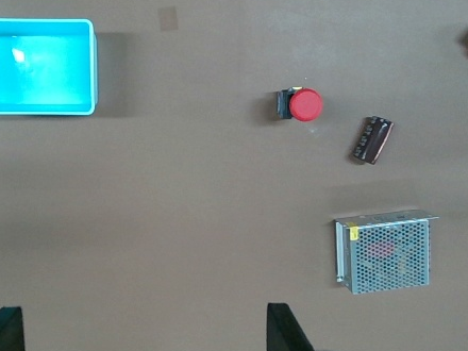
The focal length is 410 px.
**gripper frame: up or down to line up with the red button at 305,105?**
Up.

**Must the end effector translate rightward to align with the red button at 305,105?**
Yep.

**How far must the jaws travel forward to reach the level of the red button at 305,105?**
32.8 cm.

